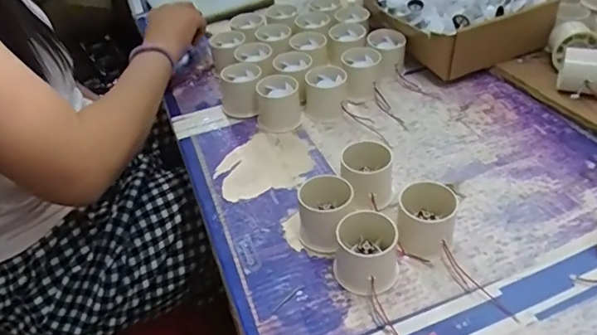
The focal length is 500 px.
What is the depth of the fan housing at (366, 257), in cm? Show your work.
Endpoints: (366, 210), (366, 295)
True size ≈ 7.4 cm
Size in the image = 295 - 210 = 85 px
Distance from the camera = focal length * true size / size in the image = 500 * 7.4 / 85 = 43.5 cm
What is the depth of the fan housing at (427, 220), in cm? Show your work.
Endpoints: (427, 181), (427, 259)
True size ≈ 7.1 cm
Size in the image = 259 - 181 = 78 px
Distance from the camera = focal length * true size / size in the image = 500 * 7.1 / 78 = 45.5 cm
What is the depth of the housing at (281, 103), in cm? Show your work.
Endpoints: (278, 74), (278, 133)
True size ≈ 7.3 cm
Size in the image = 133 - 74 = 59 px
Distance from the camera = focal length * true size / size in the image = 500 * 7.3 / 59 = 61.9 cm
